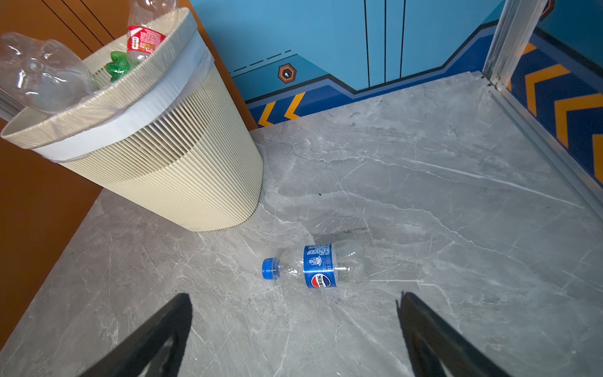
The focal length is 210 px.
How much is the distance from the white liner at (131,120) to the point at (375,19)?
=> 46.5cm
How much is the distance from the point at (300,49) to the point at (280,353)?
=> 53.6cm
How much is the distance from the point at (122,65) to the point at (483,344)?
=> 63.9cm
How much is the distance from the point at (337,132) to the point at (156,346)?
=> 48.8cm
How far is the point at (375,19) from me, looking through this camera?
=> 42.8cm
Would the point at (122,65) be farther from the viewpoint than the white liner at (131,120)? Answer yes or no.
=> Yes
